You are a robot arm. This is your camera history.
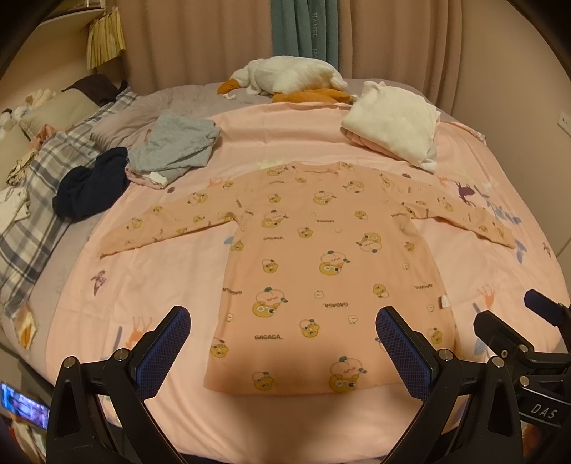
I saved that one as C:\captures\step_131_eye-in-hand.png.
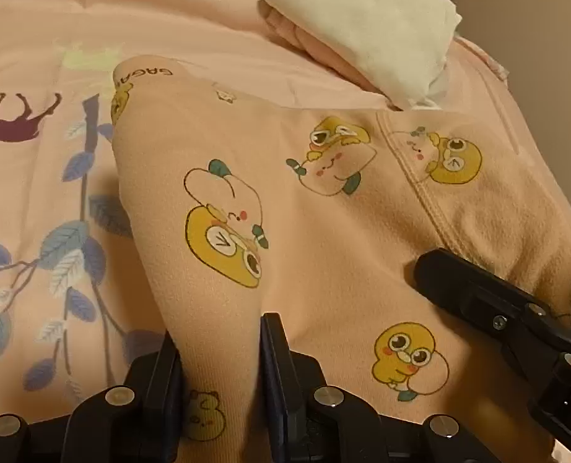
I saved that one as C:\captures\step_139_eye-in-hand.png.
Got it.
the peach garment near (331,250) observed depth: 15 cm
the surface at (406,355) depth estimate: 12 cm
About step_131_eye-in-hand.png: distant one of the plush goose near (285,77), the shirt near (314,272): The plush goose
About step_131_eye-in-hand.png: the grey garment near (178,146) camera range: 54 cm
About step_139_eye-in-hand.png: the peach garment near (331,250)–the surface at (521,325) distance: 8 cm
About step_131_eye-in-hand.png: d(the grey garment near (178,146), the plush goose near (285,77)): 47 cm
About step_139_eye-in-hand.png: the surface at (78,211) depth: 22 cm
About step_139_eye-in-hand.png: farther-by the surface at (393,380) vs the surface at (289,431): 5 cm
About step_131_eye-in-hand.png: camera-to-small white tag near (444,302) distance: 27 cm
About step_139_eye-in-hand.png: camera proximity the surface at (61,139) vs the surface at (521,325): The surface at (521,325)
